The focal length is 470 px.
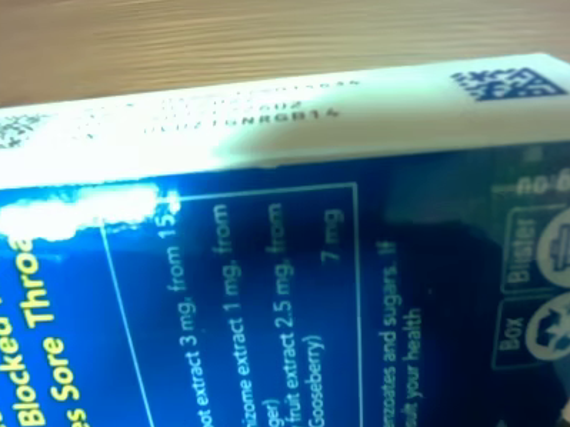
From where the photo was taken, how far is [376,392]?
6.2 cm

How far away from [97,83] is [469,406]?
14.97 inches

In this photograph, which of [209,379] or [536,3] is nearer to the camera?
[209,379]

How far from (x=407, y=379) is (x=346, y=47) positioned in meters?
0.299

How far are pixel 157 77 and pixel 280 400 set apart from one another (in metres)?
0.340

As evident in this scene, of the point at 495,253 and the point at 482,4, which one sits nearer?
the point at 495,253

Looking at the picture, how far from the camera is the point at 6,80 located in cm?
39.5

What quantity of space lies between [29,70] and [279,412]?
0.421 meters

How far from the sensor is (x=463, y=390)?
2.47 inches

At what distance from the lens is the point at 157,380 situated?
60 mm

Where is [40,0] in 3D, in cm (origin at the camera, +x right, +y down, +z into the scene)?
(-20.9, -18.2, 38.9)

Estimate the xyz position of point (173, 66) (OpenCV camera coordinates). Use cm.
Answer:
(-8.6, -11.4, 35.7)

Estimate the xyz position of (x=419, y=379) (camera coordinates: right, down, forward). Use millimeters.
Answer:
(18, 22, 62)

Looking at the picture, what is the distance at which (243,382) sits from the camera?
0.061 m

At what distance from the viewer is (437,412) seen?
0.064 m

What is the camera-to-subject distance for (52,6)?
386 mm

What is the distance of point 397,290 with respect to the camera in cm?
5.6

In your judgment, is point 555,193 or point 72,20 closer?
point 555,193

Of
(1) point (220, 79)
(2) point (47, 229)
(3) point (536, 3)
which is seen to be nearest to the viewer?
(2) point (47, 229)

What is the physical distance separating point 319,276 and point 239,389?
20 millimetres

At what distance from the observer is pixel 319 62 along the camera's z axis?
0.330 meters

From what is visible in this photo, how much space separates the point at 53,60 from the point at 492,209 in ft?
1.368

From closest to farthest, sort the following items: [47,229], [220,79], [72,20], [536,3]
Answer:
[47,229] → [536,3] → [220,79] → [72,20]
